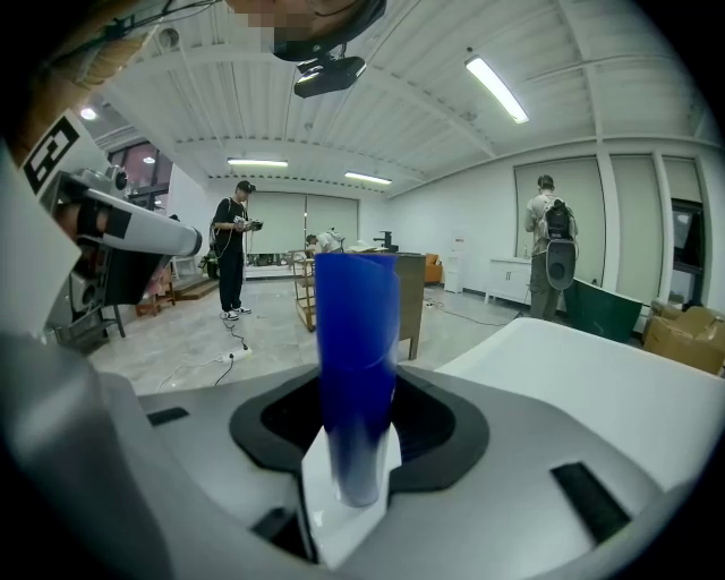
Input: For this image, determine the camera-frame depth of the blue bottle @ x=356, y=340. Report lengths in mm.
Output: 61 millimetres.
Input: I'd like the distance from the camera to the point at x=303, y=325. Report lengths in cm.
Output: 173.6 centimetres.
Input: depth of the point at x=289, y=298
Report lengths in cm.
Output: 272.7 centimetres.
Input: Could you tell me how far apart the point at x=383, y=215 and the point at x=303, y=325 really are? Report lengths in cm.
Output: 468.0 centimetres.
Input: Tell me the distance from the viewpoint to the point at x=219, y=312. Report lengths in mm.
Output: 1923 millimetres.
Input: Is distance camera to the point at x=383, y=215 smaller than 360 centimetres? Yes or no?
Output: No.
